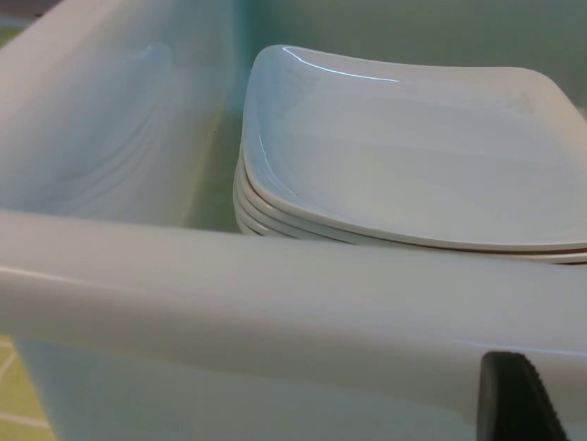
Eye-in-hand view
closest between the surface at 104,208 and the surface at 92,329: the surface at 92,329
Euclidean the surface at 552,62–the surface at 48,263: 543 mm
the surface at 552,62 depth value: 566 mm
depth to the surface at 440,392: 117 mm
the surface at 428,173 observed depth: 374 mm
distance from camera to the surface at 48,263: 129 mm
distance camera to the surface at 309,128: 410 mm
